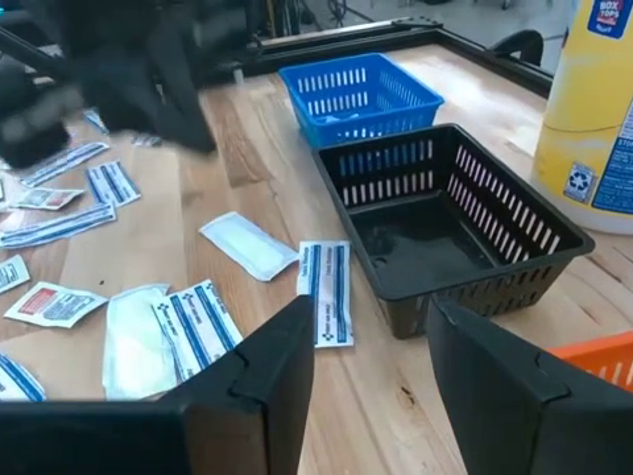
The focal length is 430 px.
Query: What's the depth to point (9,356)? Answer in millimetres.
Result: 253
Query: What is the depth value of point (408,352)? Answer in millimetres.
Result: 227
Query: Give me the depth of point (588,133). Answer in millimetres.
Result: 256
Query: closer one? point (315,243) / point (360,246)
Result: point (360,246)
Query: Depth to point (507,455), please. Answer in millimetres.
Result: 67
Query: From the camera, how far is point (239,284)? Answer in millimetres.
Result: 282
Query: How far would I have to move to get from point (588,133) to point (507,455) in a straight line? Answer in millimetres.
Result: 253
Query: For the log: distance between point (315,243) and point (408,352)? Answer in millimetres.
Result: 107
